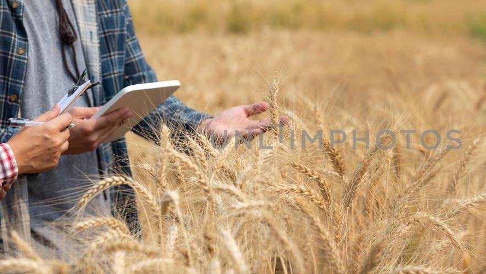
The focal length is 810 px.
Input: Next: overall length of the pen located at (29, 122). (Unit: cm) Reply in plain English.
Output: The true length of the pen located at (29, 122), not its pixel size, is 13 centimetres.
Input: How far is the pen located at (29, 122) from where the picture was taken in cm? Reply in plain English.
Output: In camera coordinates, the pen located at (29, 122) has a depth of 158 centimetres.
